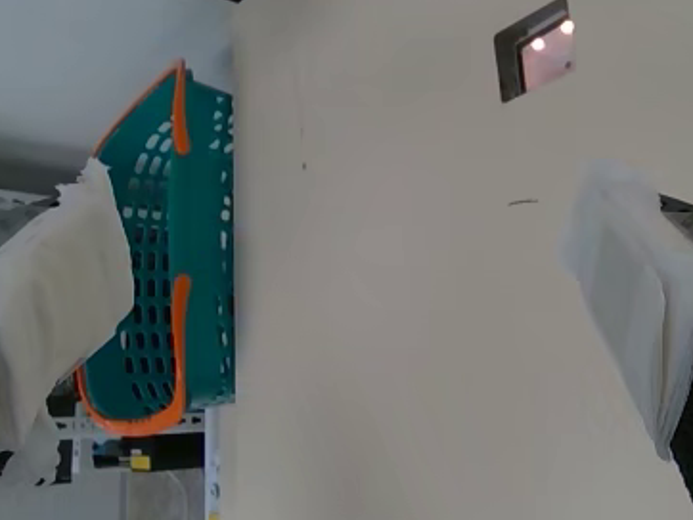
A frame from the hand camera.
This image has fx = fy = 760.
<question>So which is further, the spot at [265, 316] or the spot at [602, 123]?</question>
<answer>spot at [265, 316]</answer>
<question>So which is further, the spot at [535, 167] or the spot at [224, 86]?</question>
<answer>spot at [224, 86]</answer>
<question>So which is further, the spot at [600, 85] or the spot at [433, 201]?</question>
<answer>spot at [433, 201]</answer>
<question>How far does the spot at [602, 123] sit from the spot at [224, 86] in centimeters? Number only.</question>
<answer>62.8</answer>
